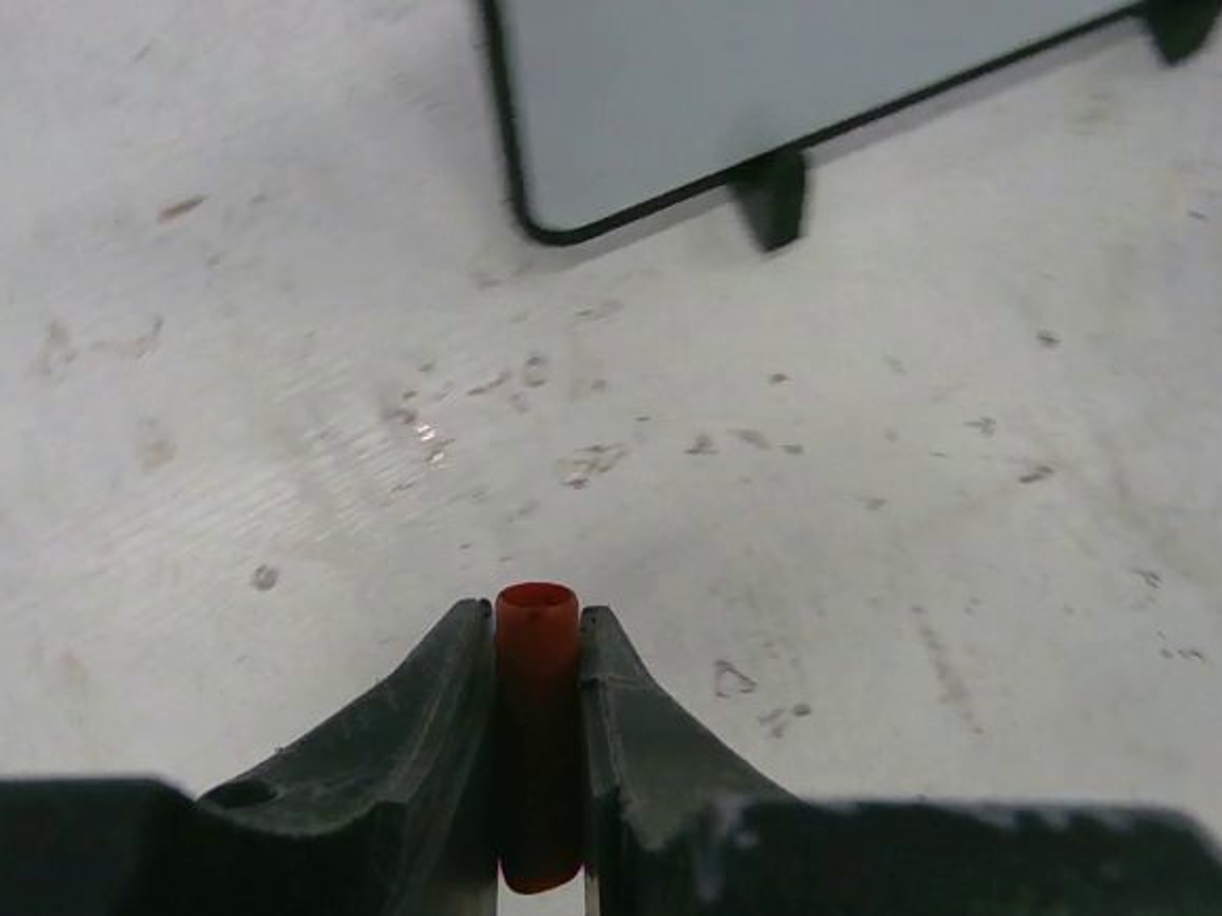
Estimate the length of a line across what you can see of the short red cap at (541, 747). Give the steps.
Physical size ~ 4.1 cm
Edges: (537, 583), (545, 889)
Size in the image = sqrt((545 - 537)**2 + (889 - 583)**2) = 306 px
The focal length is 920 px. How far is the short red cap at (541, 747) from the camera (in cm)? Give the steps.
Distance from the camera = focal length * physical size / size in the image = 920 * 4.1 / 306 = 12.3 cm
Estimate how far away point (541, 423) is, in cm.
27.5
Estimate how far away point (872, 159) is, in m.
0.291
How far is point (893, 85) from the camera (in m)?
0.262
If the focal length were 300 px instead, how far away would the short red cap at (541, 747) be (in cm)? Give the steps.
Distance from the camera = focal length * physical size / size in the image = 300 * 4.1 / 306 = 4.0 cm
